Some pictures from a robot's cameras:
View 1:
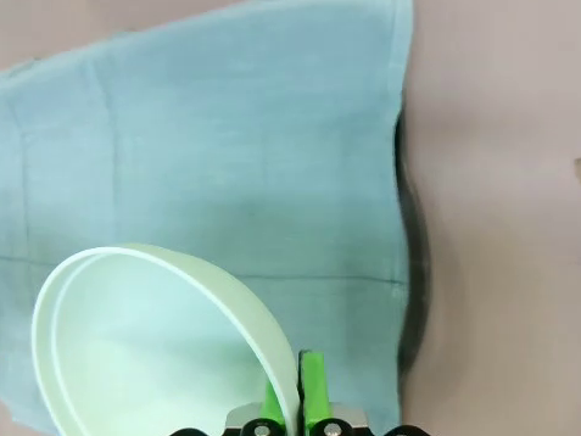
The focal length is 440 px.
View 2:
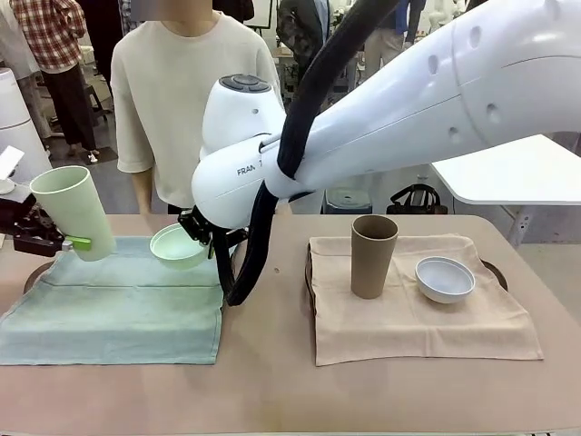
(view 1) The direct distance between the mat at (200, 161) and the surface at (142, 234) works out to 66 mm.
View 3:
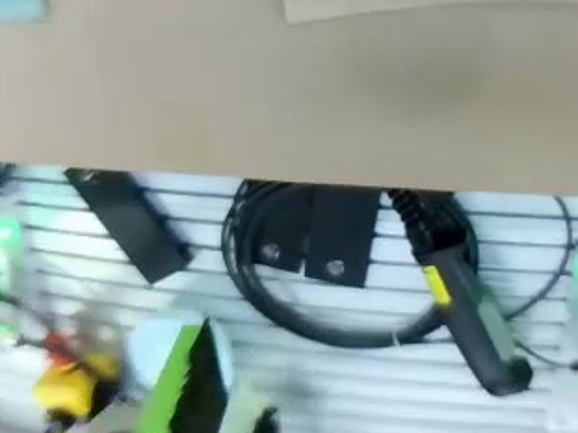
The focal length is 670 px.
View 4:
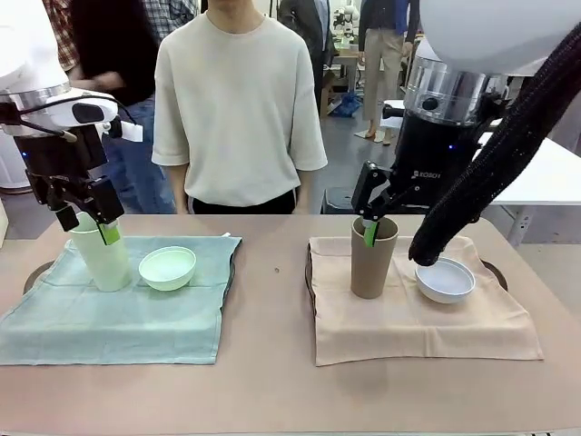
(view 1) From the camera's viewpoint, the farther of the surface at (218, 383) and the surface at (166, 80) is the surface at (166, 80).
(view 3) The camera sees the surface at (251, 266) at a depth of 666 mm.
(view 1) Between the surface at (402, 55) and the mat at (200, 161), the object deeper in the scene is the mat at (200, 161).
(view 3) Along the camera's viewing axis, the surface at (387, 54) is 390 mm out.
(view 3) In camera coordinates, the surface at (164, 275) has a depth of 693 mm.
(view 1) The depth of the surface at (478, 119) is 221 mm.
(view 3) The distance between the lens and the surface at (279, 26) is 400 mm.
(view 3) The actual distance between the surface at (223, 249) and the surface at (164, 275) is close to 76 mm.
